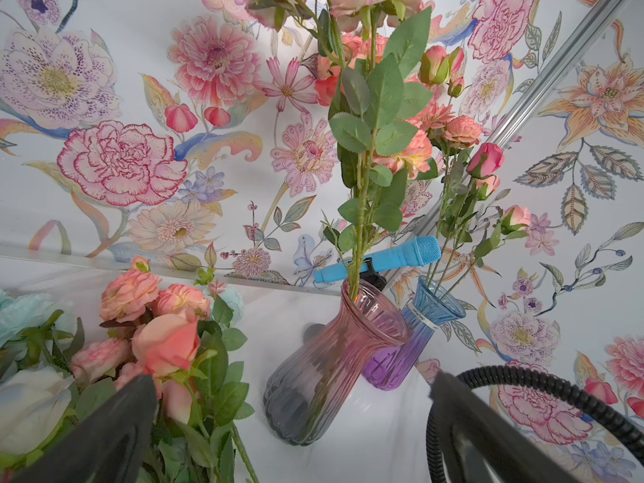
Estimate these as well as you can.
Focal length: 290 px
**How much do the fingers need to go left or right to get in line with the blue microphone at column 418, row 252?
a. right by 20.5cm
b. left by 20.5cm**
a

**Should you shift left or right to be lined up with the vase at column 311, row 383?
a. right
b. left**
a

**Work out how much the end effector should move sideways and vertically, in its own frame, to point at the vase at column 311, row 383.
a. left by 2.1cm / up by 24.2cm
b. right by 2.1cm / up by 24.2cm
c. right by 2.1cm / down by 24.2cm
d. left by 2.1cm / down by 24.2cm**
c

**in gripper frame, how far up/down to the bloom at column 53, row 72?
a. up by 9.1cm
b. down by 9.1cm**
a

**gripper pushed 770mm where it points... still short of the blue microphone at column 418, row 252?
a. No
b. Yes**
a

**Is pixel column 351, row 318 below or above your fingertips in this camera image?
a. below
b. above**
b

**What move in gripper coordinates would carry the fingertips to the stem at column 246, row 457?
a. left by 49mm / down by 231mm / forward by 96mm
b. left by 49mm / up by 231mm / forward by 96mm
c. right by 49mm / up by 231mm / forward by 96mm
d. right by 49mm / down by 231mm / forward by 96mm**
a

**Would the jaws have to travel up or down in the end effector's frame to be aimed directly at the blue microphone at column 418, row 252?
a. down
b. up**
a

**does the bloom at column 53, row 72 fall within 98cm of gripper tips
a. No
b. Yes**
b

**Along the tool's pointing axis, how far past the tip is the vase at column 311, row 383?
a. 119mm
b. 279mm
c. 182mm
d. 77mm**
c

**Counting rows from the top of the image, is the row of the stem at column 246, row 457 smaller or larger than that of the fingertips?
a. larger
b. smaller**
a

